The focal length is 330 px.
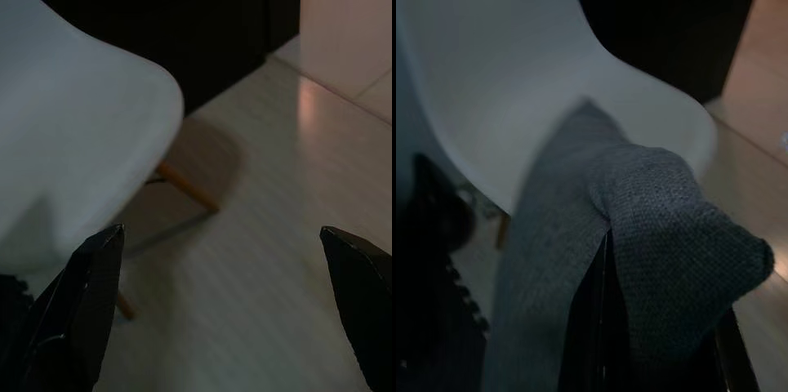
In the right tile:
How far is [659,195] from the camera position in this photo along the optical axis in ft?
0.25

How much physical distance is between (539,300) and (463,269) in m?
0.87

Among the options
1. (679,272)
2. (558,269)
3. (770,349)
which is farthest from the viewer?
(770,349)

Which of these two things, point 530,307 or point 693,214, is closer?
point 693,214

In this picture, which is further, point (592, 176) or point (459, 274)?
point (459, 274)

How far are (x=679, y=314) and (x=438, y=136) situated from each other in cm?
54.8

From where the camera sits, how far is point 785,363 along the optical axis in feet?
2.52

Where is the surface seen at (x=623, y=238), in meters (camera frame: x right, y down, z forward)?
(0.007, 0.009, 0.074)

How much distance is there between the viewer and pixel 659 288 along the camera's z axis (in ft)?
0.21

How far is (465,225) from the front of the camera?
0.94m

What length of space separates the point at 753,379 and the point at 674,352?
1.5 cm

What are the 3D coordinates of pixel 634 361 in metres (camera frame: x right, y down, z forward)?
(0.009, 0.034, 0.067)

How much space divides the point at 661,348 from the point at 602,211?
0.176 feet

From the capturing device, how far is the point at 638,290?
6.8cm

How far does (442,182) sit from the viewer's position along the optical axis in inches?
35.43

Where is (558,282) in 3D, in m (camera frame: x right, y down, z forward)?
(-0.011, 0.029, 0.114)

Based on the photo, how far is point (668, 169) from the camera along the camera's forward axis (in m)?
0.09

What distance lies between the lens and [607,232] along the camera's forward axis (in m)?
0.10

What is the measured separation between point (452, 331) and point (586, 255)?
83.4 cm

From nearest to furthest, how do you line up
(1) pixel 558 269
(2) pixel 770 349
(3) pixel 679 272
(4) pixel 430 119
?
(3) pixel 679 272, (1) pixel 558 269, (4) pixel 430 119, (2) pixel 770 349

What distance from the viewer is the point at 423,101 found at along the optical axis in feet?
1.72

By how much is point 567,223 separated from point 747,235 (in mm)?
76

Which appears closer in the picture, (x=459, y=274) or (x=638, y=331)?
(x=638, y=331)
